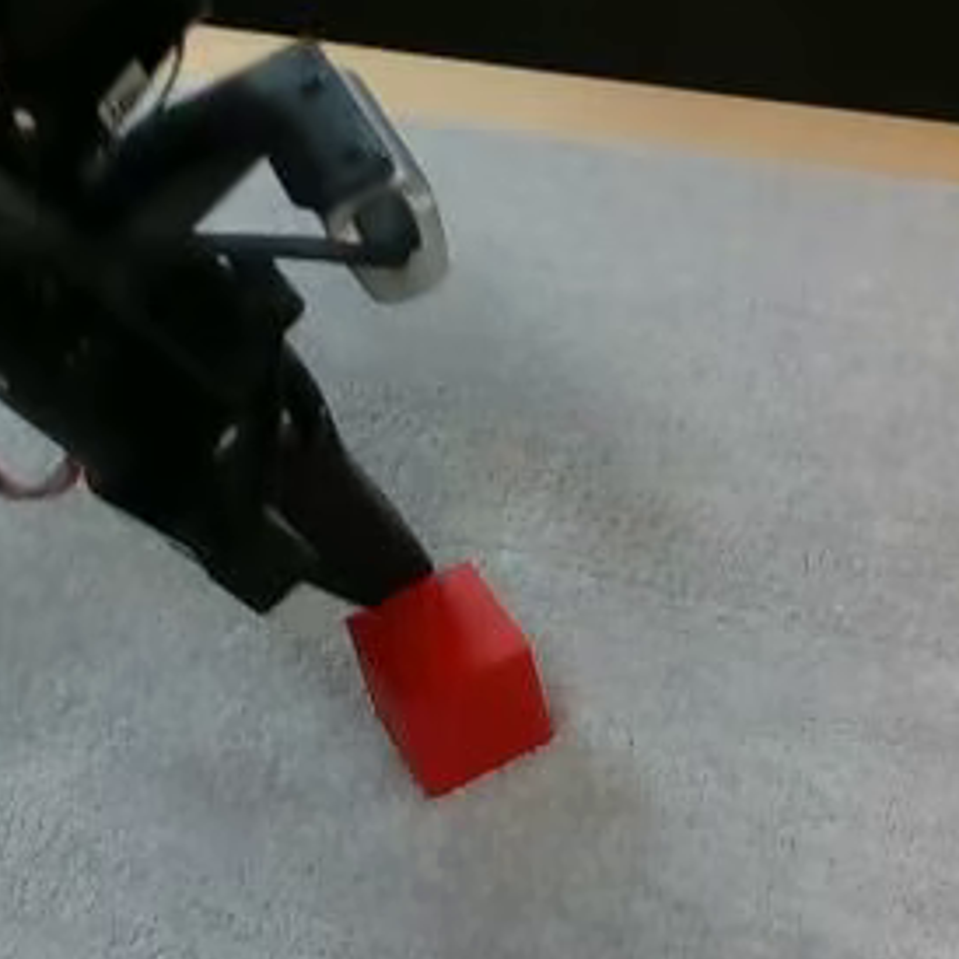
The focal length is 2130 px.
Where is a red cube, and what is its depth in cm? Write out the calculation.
Pixel: (446, 663)
Opposite edges: (410, 590), (497, 766)
Apparent size = √((497 - 410)² + (766 - 590)²) = 196 px
True size ≈ 5.3 cm
Distance from the camera = focal length · true size / apparent size = 2130 · 5.3 / 196 = 57.6 cm
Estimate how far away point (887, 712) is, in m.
0.566
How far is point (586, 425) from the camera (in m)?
0.670
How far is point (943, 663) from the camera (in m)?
0.573
